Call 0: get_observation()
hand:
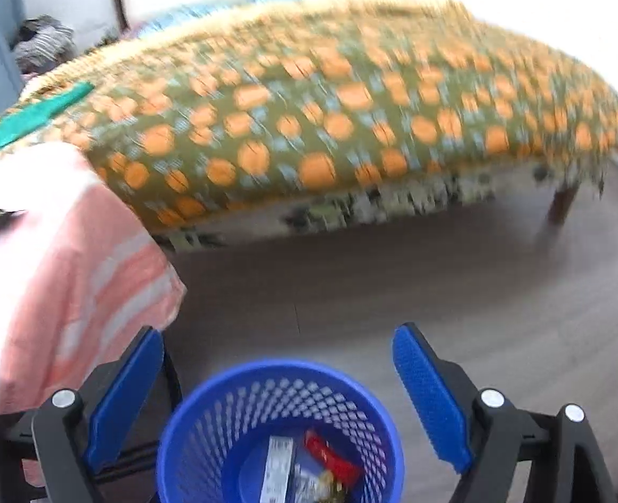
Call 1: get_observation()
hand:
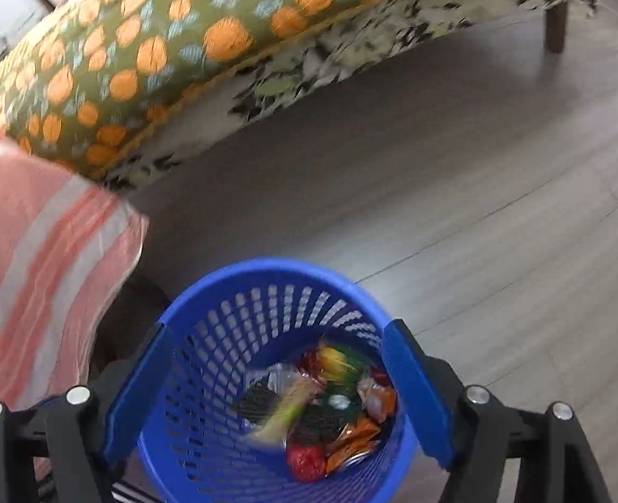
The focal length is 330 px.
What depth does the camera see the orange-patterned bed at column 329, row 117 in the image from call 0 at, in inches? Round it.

17 inches

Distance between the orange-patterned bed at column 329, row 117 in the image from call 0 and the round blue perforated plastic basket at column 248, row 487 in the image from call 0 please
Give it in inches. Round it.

23 inches

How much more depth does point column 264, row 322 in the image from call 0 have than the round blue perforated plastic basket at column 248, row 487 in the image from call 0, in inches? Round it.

10 inches

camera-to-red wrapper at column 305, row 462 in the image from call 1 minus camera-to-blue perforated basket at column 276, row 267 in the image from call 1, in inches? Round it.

3 inches

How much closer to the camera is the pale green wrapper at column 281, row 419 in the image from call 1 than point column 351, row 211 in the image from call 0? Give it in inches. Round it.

9 inches

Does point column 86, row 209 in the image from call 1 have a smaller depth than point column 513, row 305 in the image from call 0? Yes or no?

yes

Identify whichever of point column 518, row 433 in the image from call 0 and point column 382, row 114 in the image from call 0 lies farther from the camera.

point column 382, row 114 in the image from call 0

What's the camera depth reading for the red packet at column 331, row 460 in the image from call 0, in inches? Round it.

17 inches

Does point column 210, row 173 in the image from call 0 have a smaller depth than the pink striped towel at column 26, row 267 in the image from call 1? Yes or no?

no

